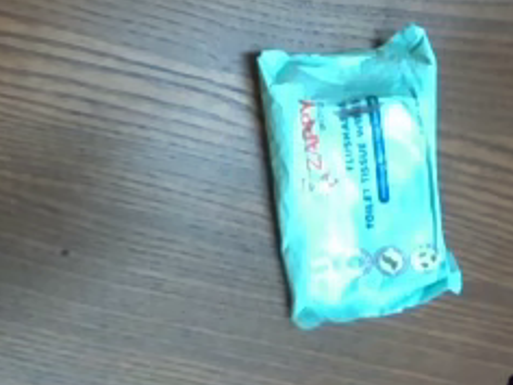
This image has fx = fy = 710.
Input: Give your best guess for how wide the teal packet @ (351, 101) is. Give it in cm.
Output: 7.1
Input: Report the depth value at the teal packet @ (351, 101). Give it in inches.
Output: 12.2
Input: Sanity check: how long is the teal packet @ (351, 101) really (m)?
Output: 0.121
